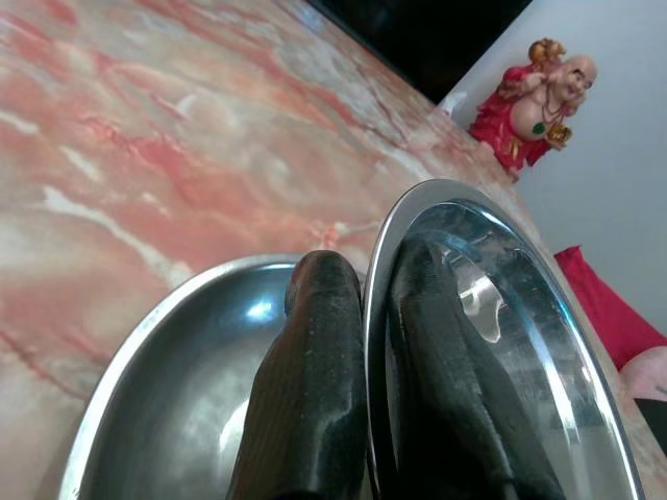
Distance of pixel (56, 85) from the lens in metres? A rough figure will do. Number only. 0.23
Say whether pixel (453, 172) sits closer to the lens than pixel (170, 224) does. no
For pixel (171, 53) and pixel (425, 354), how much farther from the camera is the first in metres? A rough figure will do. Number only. 0.26
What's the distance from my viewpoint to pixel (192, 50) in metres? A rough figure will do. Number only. 0.34
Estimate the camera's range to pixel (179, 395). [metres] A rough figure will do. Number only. 0.15
